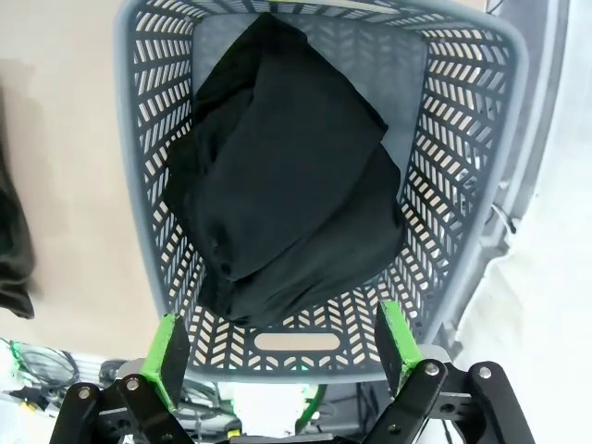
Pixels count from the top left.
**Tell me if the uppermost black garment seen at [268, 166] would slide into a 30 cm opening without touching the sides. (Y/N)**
Y.

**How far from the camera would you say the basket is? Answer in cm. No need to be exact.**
23 cm.

